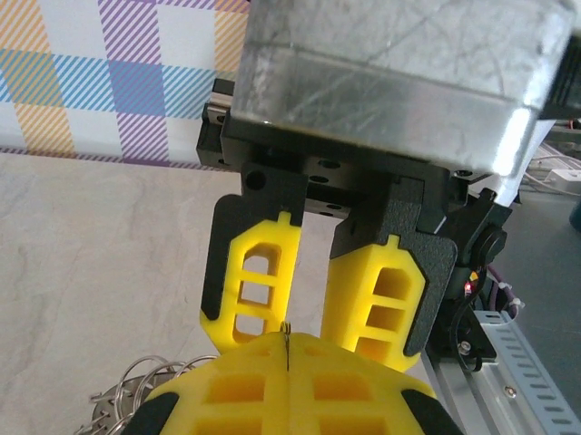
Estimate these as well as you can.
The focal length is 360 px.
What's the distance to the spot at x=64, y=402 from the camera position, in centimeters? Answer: approx. 29 centimeters
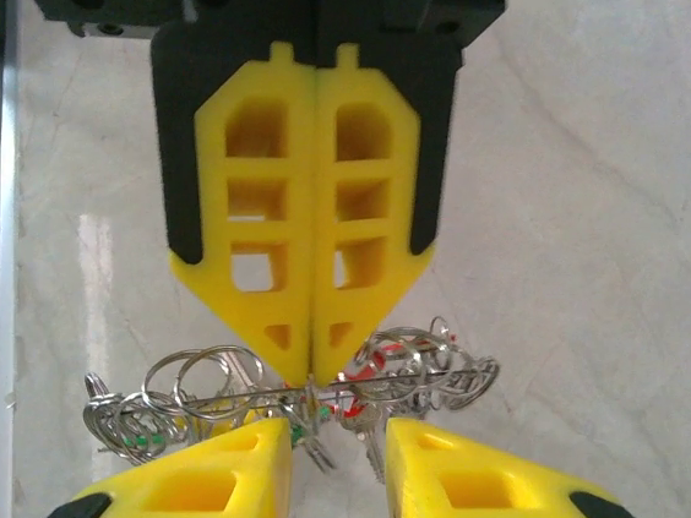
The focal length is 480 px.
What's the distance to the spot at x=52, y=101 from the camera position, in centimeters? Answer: approx. 32 centimeters
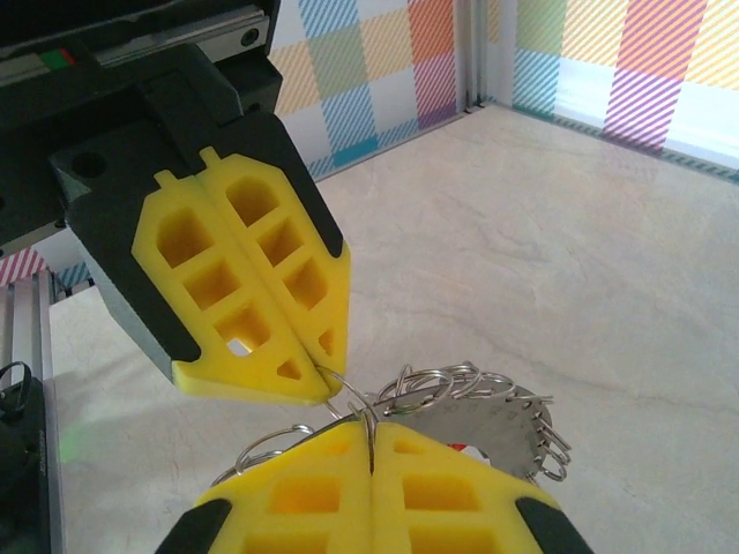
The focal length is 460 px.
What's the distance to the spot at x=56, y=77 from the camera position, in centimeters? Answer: approx. 9 centimeters
